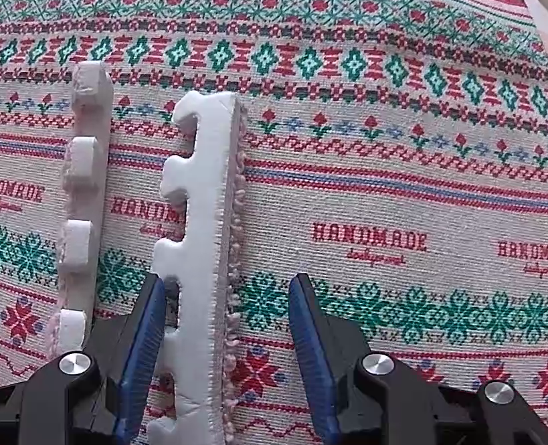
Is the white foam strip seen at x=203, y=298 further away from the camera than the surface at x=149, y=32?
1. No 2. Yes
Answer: 1
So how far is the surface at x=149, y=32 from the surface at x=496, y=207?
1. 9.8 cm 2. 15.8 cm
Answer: 2
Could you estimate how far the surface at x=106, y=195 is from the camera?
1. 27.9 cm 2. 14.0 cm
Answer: 2
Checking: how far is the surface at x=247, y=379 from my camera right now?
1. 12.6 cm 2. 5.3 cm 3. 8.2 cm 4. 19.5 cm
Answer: 1
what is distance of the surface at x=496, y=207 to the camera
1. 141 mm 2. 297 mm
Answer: 1
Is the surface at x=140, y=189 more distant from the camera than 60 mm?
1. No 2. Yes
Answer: 2
